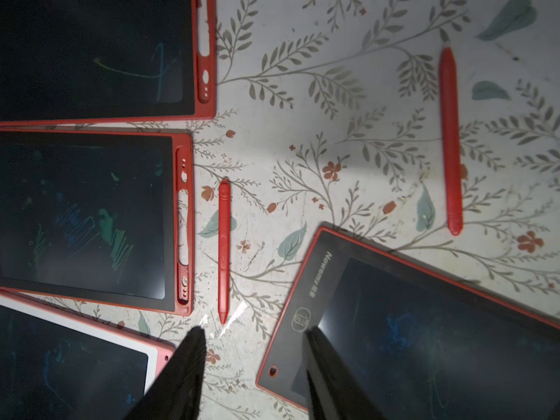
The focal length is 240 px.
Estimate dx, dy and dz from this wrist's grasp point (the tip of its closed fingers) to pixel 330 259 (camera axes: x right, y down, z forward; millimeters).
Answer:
(46, -15, 86)

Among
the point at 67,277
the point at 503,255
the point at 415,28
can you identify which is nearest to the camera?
the point at 415,28

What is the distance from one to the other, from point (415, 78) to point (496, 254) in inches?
4.96

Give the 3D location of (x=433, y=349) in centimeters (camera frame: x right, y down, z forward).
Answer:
(11.3, 9.7, 18.9)

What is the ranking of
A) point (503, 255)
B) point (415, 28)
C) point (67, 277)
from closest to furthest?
point (415, 28) → point (503, 255) → point (67, 277)

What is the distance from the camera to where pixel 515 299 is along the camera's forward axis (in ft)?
0.60

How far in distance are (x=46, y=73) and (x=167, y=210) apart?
0.14 metres

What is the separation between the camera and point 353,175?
176mm

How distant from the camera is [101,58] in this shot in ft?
0.55

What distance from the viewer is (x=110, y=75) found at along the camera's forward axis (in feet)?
0.56

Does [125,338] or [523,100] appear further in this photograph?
[125,338]

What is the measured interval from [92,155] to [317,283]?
0.21m

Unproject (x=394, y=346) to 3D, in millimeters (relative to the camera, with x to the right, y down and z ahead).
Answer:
(86, 97, 191)

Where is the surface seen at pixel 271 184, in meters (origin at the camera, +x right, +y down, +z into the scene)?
(-0.008, -0.018, 0.180)

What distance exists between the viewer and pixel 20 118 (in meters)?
0.18

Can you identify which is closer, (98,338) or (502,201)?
(502,201)

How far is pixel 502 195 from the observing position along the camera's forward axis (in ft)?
0.57

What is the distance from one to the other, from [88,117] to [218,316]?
0.619 ft

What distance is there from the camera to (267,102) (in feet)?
0.56

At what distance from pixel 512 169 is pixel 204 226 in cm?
21.8

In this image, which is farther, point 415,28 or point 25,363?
point 25,363

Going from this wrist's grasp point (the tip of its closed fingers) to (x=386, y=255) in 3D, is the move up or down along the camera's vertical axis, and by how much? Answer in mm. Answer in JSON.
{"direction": "up", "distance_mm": 19}

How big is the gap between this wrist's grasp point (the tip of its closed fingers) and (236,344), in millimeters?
127

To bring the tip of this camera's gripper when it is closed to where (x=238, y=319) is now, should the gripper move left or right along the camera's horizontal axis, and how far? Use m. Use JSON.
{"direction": "left", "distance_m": 0.028}

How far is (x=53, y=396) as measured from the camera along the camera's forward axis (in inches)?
8.70

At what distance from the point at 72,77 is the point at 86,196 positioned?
0.296ft

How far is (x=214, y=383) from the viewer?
21.1 centimetres
